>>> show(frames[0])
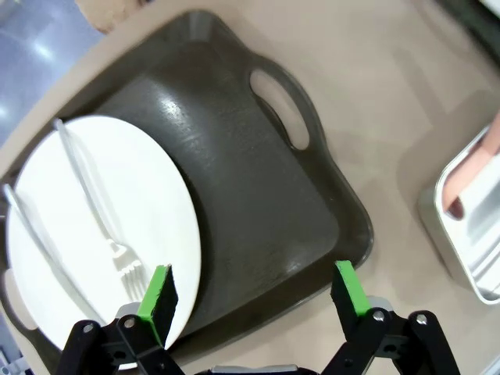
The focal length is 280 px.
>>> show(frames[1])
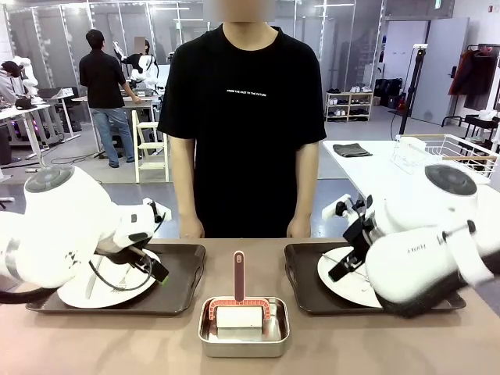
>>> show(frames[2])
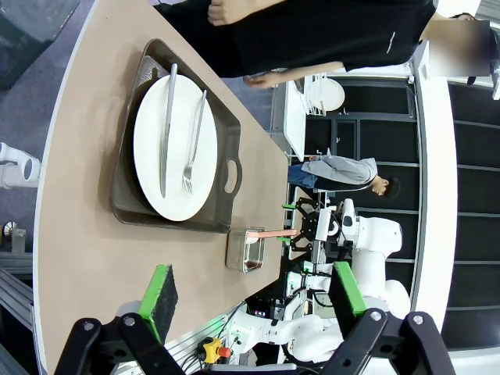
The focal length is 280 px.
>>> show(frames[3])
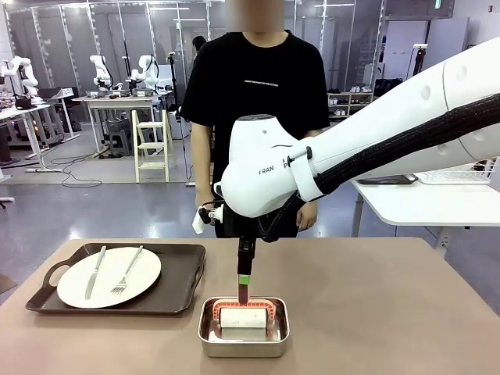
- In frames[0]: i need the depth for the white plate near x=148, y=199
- 23.3cm
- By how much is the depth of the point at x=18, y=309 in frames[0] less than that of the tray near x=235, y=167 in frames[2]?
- 50.4cm
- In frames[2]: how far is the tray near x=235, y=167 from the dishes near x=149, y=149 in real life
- 37.2cm
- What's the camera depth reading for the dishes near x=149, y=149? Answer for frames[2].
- 41.5cm
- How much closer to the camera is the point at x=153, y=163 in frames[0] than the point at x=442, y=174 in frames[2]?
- 329.5cm
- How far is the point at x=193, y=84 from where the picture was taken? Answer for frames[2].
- 50.1cm
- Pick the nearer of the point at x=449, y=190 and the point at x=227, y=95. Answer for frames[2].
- The point at x=227, y=95
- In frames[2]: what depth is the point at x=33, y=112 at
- 88.9cm
